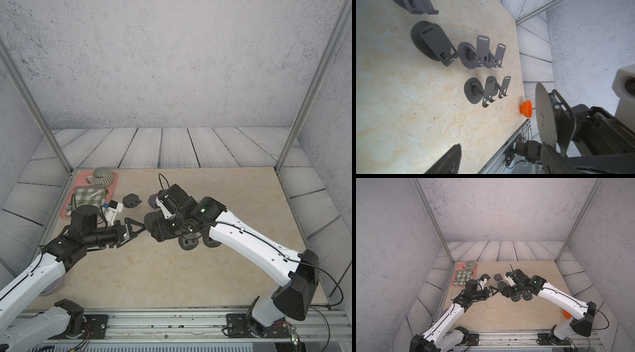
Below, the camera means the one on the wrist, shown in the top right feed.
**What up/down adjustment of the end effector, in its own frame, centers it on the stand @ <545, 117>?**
Up by 0.6 in

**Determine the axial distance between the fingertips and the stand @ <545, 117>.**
0.9 in

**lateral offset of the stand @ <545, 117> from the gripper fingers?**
Right by 2.1 in

